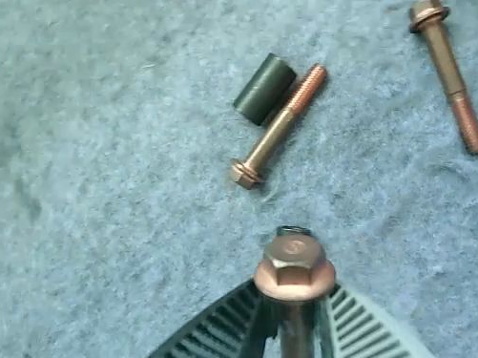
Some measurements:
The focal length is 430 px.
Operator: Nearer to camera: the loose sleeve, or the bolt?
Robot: The bolt
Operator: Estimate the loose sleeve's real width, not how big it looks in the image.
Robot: Roughly 18 mm
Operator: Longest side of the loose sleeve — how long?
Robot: Roughly 34 mm
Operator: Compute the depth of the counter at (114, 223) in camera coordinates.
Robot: Roughly 254 mm
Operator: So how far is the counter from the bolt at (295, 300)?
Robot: Roughly 178 mm
